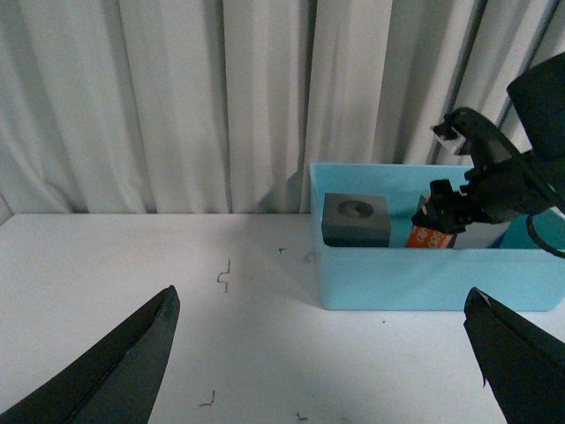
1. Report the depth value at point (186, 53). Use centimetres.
47.0 centimetres
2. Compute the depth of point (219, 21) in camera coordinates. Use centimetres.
45.7 centimetres
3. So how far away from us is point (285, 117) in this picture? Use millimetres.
527 millimetres
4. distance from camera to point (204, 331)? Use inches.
16.2 inches
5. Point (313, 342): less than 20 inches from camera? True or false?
true
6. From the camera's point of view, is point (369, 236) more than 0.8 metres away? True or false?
false
